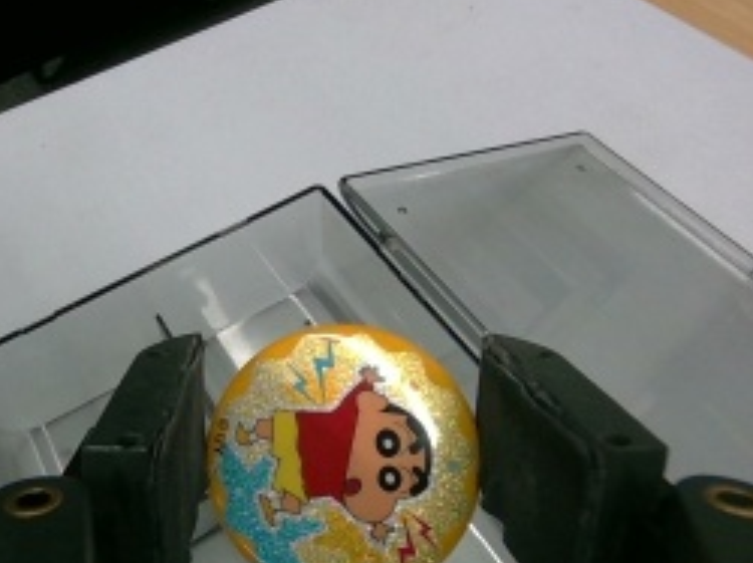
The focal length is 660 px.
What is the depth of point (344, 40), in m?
0.310
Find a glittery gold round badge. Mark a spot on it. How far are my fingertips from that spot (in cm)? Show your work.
Where the fingertips would meet: pixel (336, 380), depth ≈ 11.2 cm
Glittery gold round badge: pixel (341, 447), depth ≈ 8.5 cm
Forward = object depth - fingertip depth = 8.5 - 11.2 = -2.7 cm
Right of the fingertips ≈ -0.1 cm
Down from the fingertips ≈ 0.7 cm
Straight-line distance = sqrt(forward^2 + right^2 + down^2) = sqrt((-2.7)^2 + (-0.1)^2 + 0.7^2) = 2.8 cm
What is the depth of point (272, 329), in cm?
22.1
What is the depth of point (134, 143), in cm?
28.2
